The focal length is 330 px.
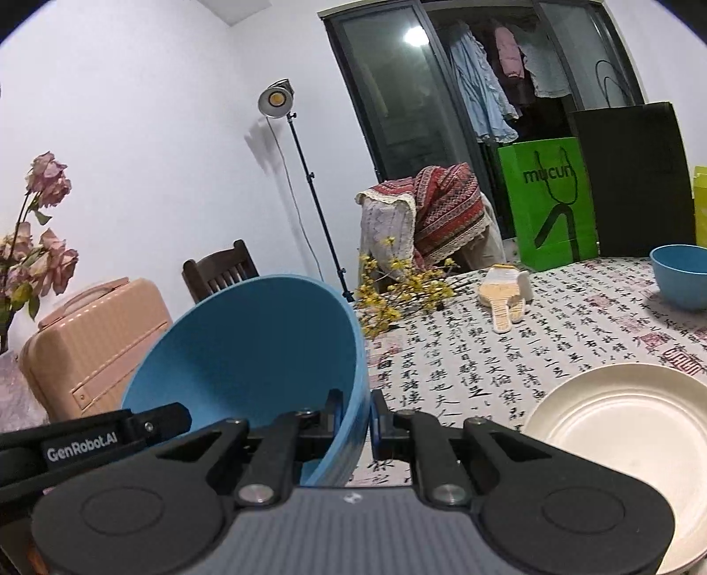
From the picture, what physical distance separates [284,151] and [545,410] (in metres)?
1.915

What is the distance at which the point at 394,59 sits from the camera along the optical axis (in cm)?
170.2

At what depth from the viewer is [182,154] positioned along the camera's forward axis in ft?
3.300

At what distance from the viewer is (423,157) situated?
196.4 cm

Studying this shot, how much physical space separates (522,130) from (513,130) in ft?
1.103

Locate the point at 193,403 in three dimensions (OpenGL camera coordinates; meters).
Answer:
(-0.101, -0.053, -0.185)

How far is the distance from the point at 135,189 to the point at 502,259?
1384 millimetres

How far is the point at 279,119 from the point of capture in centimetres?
165.5

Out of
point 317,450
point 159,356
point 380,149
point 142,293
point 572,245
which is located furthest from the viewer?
point 380,149

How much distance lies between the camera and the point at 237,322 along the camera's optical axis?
0.192m

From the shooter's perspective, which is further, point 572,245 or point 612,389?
point 572,245

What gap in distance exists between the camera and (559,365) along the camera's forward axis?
1.108 feet

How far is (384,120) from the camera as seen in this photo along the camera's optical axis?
1.879 m

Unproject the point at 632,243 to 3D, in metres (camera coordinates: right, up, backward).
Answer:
(0.614, 0.168, -0.518)

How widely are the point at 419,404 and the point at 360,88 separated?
6.984 ft

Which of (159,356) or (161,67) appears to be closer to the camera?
(159,356)

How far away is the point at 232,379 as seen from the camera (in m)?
0.199
